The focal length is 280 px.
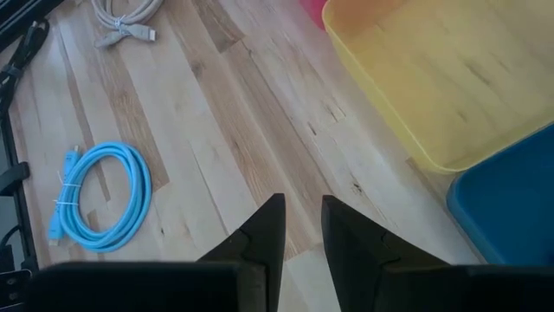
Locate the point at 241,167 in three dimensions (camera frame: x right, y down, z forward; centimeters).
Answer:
(-4.3, 1.1, 32.5)

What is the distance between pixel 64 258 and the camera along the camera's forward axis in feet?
1.227

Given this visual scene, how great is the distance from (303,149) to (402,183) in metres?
0.105

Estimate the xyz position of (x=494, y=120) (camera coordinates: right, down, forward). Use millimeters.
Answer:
(199, -35, 257)

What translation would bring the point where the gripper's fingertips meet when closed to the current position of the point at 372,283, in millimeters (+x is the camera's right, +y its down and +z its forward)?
(11, 10, -46)

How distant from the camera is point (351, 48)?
314 millimetres

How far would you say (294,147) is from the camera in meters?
0.311

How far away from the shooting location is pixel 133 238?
1.144ft

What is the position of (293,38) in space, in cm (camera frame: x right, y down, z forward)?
(1.9, -14.4, 33.9)

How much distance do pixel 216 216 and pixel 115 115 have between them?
0.219 m

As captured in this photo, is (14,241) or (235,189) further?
(14,241)

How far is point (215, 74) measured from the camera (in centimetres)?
36.2

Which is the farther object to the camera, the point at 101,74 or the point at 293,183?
the point at 101,74

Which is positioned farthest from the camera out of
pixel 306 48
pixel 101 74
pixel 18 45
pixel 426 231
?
pixel 18 45

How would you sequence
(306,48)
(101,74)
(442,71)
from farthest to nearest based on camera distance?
(101,74) > (306,48) > (442,71)

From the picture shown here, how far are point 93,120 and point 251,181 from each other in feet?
0.888

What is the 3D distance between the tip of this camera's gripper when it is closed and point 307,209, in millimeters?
189

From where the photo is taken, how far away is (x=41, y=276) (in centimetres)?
3.6

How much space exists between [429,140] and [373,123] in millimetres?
55

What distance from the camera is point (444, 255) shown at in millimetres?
250

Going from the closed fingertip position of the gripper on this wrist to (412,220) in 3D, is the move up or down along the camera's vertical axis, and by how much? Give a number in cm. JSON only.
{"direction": "down", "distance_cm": 4.0}

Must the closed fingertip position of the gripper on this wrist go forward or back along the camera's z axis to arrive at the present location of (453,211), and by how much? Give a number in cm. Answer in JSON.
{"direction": "forward", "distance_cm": 12.6}

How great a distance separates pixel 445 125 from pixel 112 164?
40.4 cm

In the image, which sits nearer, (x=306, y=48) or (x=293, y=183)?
(x=293, y=183)

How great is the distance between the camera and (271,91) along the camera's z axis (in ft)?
1.094

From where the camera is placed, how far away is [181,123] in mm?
362

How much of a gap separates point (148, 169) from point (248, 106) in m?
0.153
